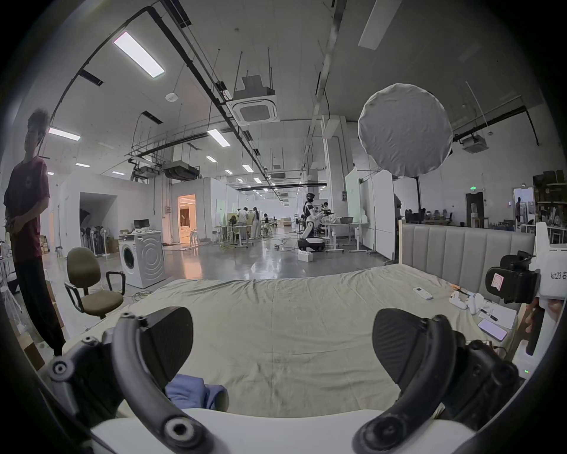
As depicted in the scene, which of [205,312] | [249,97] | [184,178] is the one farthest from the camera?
[184,178]

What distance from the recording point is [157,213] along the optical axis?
6.246 m

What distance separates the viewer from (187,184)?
695.4 centimetres

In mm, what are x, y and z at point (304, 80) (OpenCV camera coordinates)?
(634, -4624, 3920)

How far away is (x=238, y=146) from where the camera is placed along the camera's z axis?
695.7 centimetres

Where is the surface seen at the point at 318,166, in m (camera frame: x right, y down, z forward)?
(1.631, -2.901, 7.542)

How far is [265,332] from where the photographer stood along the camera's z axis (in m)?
0.588

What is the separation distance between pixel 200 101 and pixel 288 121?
3662 millimetres

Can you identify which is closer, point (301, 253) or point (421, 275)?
point (421, 275)

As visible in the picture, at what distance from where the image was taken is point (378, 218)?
326.0 centimetres

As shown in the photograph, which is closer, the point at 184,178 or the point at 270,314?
the point at 270,314

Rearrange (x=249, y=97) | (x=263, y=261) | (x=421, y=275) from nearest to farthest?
(x=421, y=275) → (x=249, y=97) → (x=263, y=261)

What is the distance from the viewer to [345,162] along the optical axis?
20.024 ft

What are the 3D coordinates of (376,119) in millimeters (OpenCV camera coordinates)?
(740, -865, 1036)

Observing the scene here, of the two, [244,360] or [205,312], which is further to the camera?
[205,312]

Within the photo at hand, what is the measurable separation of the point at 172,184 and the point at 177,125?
2.865 meters

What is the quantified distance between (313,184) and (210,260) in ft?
18.934

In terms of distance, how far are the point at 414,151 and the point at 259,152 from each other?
27.826 ft

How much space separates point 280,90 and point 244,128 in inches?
111.36

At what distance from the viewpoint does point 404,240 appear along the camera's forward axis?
117.1cm

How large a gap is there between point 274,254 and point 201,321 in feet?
12.560

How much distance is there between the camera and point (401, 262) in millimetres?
1215

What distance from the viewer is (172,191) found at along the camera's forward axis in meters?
6.860
